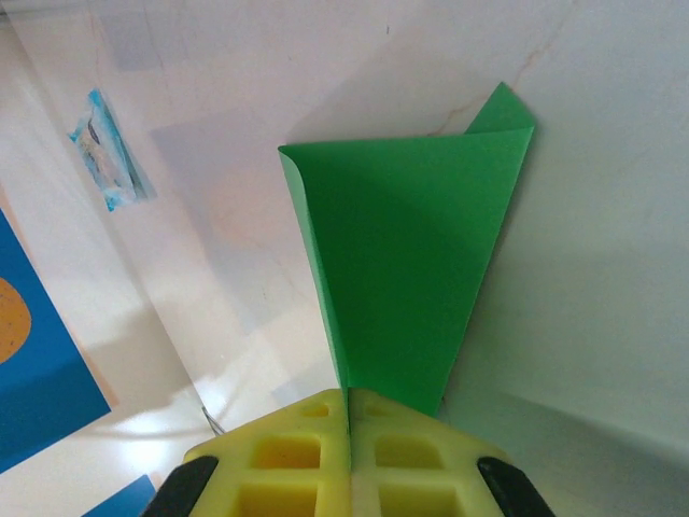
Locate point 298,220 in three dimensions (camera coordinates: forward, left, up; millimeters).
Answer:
(149, 15, 13)

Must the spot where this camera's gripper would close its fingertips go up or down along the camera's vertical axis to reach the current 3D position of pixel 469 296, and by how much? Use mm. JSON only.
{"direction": "up", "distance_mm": 25}

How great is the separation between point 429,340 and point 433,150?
0.049 metres

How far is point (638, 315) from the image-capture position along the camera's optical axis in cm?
6.9

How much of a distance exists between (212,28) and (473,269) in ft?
0.393

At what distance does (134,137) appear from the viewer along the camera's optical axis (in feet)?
1.005

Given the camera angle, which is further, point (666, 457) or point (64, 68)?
point (64, 68)

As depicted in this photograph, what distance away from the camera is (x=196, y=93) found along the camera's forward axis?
0.177 meters

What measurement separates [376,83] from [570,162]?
0.045 meters

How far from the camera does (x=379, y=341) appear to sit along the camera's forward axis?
0.384ft

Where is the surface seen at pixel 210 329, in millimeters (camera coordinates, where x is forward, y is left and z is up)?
(380, 119, -63)

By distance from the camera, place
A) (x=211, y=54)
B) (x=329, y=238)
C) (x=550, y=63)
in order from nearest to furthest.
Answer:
(x=550, y=63), (x=329, y=238), (x=211, y=54)

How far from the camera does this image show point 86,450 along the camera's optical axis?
66.1cm

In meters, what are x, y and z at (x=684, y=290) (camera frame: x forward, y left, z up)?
(0.062, -0.051, -0.005)

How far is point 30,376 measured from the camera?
2.081 feet

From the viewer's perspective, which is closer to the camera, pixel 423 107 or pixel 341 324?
pixel 423 107

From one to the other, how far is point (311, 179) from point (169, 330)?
2.062 feet

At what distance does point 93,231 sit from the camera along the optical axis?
2.270 ft

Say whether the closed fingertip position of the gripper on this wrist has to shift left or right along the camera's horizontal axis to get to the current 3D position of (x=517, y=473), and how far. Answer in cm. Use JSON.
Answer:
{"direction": "right", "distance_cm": 2.4}

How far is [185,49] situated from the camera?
6.57 inches

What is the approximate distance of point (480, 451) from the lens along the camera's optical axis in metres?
0.065

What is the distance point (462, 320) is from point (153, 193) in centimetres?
30.2

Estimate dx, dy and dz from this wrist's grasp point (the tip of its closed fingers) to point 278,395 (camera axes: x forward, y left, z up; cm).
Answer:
(19.1, 4.5, -5.9)

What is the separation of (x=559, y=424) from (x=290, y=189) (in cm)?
10.2

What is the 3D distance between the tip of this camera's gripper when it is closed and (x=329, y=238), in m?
0.046

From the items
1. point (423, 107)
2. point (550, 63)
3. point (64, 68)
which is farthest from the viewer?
point (64, 68)

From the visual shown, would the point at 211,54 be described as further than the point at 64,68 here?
No
